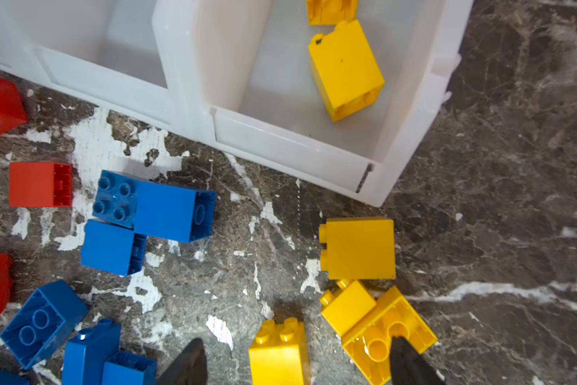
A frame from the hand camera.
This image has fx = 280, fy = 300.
When the yellow lego at (278, 350) is pulled away from the square blue lego at (53, 311), which side of the yellow lego at (278, 350) goes last, right or left?
Answer: left
If someone behind the camera can't find the square blue lego at (53, 311), should I say check to the left or right of the yellow lego at (278, 350)?
Answer: left
